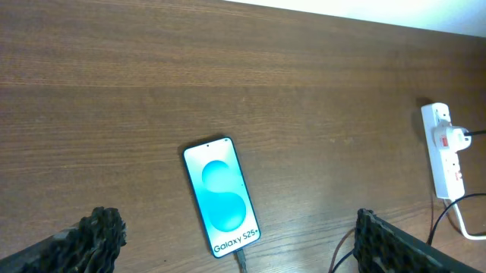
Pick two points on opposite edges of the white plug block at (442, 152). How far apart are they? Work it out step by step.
True span ~ 20.8 cm
Edges: (433, 103), (451, 198)
Apparent span = sqrt((451 - 433)**2 + (198 - 103)**2) = 97 px
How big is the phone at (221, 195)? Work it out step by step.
True span ~ 15.7 cm
Edges: (206, 143), (238, 249)
Apparent span = sqrt((238 - 206)**2 + (249 - 143)**2) = 111 px
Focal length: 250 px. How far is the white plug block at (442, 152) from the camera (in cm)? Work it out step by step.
Depth = focal length * true span / apparent span = 250 * 20.8 / 97 = 53.6 cm
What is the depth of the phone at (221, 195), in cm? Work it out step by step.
Depth = focal length * true span / apparent span = 250 * 15.7 / 111 = 35.4 cm
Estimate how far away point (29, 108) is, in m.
0.290
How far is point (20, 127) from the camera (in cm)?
28.4
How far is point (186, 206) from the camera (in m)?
0.339
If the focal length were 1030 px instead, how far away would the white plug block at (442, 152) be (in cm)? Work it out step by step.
Depth = focal length * true span / apparent span = 1030 * 20.8 / 97 = 220.9 cm
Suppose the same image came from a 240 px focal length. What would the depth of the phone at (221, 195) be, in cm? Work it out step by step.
Depth = focal length * true span / apparent span = 240 * 15.7 / 111 = 33.9 cm
